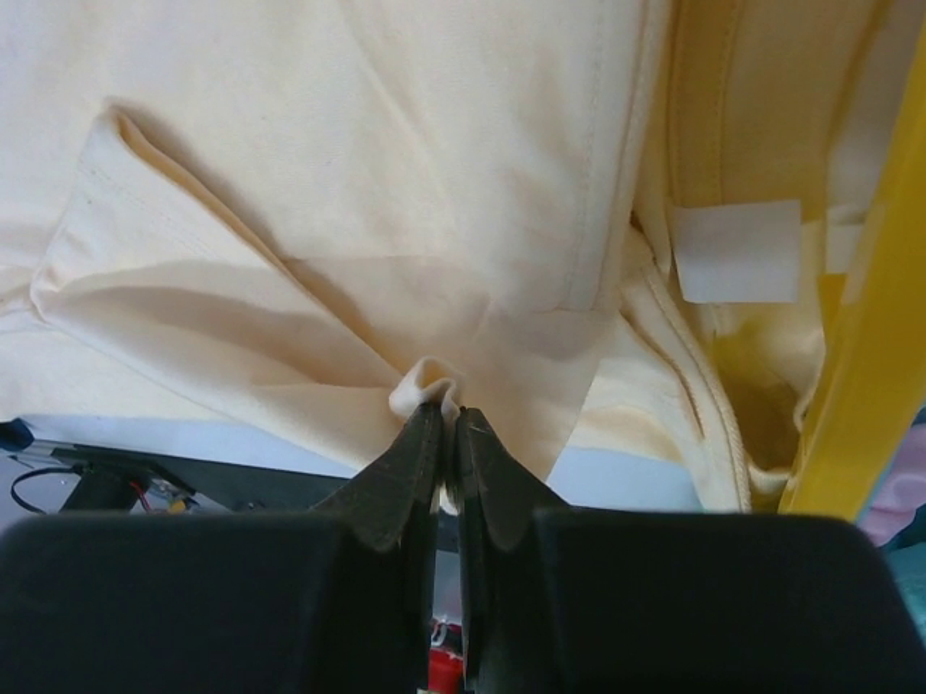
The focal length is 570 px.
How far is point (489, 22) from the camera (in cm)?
11.3
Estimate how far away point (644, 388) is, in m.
0.18
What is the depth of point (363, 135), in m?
0.15
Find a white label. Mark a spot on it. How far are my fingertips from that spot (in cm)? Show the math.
Where the fingertips would meet: pixel (448, 416), depth ≈ 14.9 cm
White label: pixel (737, 249), depth ≈ 13.2 cm
Forward = object depth - fingertip depth = 13.2 - 14.9 = -1.7 cm
Right of the fingertips ≈ 6.8 cm
Down from the fingertips ≈ -4.1 cm
Total distance = sqrt(forward^2 + right^2 + down^2) = sqrt((-1.7)^2 + 6.8^2 + (-4.1)^2) = 8.1 cm
